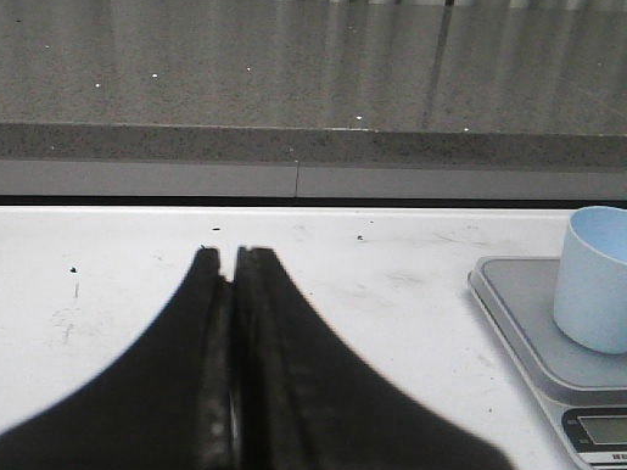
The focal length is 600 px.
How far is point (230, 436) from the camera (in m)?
0.067
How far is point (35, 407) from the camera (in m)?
0.409
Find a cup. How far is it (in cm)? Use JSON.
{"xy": [591, 297], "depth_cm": 40.7}
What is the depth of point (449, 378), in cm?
44.6
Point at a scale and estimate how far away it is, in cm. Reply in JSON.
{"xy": [576, 382], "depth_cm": 39.7}
